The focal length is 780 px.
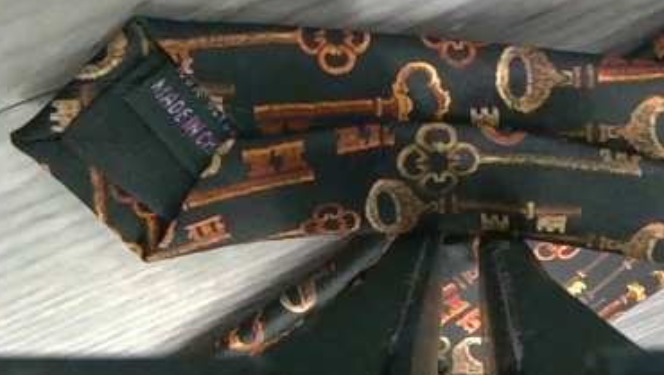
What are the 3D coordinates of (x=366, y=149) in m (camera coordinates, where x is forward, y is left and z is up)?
(0.122, -0.006, 0.006)

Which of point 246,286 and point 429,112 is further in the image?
point 246,286

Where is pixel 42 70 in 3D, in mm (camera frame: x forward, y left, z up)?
(115, 39, 16)

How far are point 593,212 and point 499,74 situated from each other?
31 millimetres

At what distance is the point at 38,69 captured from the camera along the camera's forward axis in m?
0.115

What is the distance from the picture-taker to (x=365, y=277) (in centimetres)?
10.9

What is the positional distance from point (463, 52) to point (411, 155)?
18mm

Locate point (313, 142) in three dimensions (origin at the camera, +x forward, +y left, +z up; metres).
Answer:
(0.122, 0.002, 0.007)

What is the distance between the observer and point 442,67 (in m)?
0.118

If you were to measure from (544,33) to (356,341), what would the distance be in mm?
65

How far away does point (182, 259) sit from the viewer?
0.475 feet

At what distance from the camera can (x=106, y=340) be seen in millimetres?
156

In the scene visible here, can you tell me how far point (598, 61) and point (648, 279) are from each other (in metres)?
0.058

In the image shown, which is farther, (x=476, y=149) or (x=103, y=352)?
(x=103, y=352)

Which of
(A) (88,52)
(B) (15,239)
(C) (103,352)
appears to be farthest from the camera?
(C) (103,352)

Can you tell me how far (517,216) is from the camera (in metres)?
0.130

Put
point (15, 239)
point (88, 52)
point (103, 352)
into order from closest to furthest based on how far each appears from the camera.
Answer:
point (88, 52) < point (15, 239) < point (103, 352)

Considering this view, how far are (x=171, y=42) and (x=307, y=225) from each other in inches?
1.44

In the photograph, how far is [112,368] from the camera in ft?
0.120

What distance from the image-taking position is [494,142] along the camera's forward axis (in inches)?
4.81

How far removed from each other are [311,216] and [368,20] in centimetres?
3.3

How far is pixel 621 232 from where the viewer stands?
0.432ft

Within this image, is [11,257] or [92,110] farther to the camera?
[11,257]
